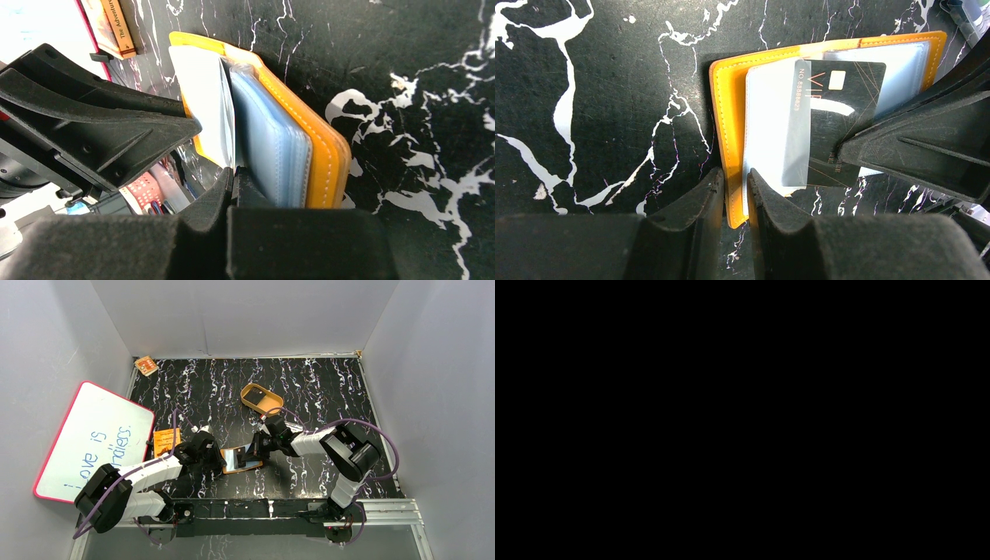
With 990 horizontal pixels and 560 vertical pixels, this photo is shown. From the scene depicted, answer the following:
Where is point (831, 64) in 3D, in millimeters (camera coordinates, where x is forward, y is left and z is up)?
(142, -53, 44)

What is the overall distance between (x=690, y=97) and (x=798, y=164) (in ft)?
0.282

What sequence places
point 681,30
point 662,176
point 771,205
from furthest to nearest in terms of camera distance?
point 662,176 → point 681,30 → point 771,205

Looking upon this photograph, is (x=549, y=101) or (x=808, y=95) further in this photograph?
(x=808, y=95)

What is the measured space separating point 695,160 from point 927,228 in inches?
4.62

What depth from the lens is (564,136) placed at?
0.340 ft

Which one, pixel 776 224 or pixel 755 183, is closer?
pixel 776 224

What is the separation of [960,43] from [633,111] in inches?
11.16

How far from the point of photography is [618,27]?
0.098 m

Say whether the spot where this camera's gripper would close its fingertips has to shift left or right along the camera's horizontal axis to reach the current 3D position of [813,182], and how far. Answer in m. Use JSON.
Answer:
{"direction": "right", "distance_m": 0.056}

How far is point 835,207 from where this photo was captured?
23.2 cm

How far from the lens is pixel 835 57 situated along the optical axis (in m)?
0.145

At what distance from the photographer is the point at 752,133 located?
140mm

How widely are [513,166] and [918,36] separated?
22.5 centimetres

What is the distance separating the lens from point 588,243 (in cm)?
3.1

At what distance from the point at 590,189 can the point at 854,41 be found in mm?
165

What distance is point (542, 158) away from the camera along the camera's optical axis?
4.06 inches

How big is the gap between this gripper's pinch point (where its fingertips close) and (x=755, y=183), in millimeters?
34

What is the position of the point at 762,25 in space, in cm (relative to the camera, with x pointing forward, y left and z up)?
(12.7, -1.2, 5.9)

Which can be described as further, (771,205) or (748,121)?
(748,121)

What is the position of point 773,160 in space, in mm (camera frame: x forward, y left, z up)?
(158, -22, -12)

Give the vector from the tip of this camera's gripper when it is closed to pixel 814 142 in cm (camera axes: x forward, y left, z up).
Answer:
(1.4, -5.2, 1.8)

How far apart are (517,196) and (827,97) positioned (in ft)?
0.527

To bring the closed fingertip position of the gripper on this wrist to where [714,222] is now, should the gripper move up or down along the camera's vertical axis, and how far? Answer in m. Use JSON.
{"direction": "down", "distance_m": 0.018}

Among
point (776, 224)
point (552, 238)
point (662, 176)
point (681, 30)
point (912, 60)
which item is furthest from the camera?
point (912, 60)

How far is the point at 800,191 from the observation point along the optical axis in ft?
0.650

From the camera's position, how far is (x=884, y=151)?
0.155 meters
